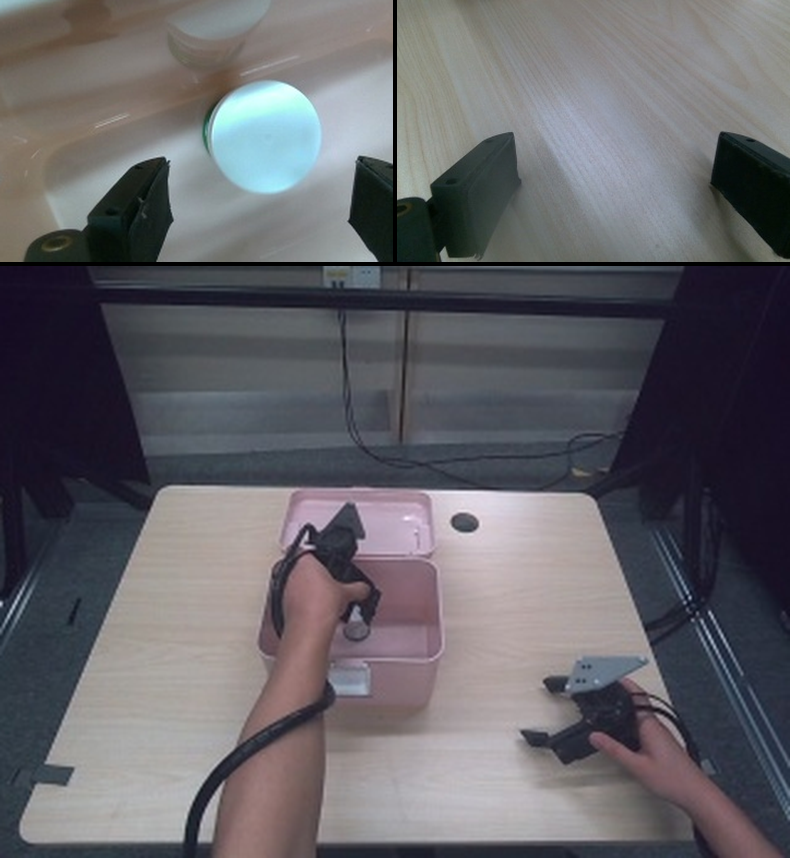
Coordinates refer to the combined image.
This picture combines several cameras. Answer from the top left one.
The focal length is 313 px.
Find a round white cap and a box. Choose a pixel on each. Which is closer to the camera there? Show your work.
Round white cap: pixel (266, 136), depth: about 10.9 cm
Box: pixel (13, 100), depth: about 14.3 cm
Comparison: 10.9 < 14.3
Answer: round white cap
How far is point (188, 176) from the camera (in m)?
0.16
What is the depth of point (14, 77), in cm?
14.2
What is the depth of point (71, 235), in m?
0.07
